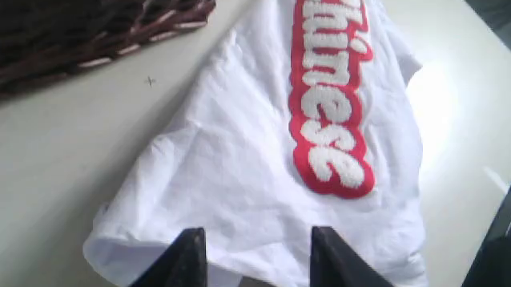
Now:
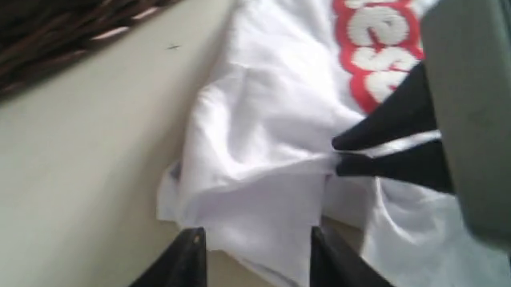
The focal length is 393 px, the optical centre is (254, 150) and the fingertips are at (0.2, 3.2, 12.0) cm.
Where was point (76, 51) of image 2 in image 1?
[60, 74]
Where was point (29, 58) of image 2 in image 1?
[18, 76]
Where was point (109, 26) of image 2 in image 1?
[95, 56]
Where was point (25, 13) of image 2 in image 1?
[23, 41]
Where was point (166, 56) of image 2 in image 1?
[142, 89]
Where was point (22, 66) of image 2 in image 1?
[11, 82]
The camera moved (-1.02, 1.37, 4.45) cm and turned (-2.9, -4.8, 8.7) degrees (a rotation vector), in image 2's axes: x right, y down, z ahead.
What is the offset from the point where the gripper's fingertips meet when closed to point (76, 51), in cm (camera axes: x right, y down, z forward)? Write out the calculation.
In image 1: (60, 74)
Lens distortion: small
Without the rotation = (60, 74) rotated by (2.9, 4.8, -8.7) degrees = (87, 84)
Parallax in y = 84 - 51 = 33 px
Pixels from centre = 84 - 150 = -66 px
Depth = (focal length · move down - pixels from centre · move ahead) / parallax = (393 · 1.37 - (-66) · 4.45) / 33 = (538.41 - (-293.7)) / 33 = 832.11 / 33 = 25.2 cm
Right of the camera = (x - centre x) · depth / focal length = (76 - 254) · 25.2 / 393 = -11.4 cm
Down from the camera = (y - centre y) · depth / focal length = (51 - 150) · 25.2 / 393 = -6.3 cm
Offset = (right, down, depth) - fingertips = (-11.4, -6.3, 25.2) - (0.2, 3.2, 12.0) = (-11.6, -9.5, 13.2) cm
Between the fingers? no
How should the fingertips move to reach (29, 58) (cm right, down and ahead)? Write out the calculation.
In image 1: (18, 76)
Lens distortion: small
Without the rotation = (18, 76) rotated by (2.9, 4.8, -8.7) degrees = (49, 92)
Parallax in y = 92 - 58 = 34 px
Pixels from centre = 92 - 150 = -58 px
Depth = (focal length · move down - pixels from centre · move ahead) / parallax = (393 · 1.37 - (-58) · 4.45) / 34 = (538.41 - (-258.1)) / 34 = 796.51 / 34 = 23.4 cm
Right of the camera = (x - centre x) · depth / focal length = (29 - 254) · 23.4 / 393 = -13.4 cm
Down from the camera = (y - centre y) · depth / focal length = (58 - 150) · 23.4 / 393 = -5.5 cm
Offset = (right, down, depth) - fingertips = (-13.4, -5.5, 23.4) - (0.2, 3.2, 12.0) = (-13.6, -8.7, 11.4) cm
Between the fingers? no
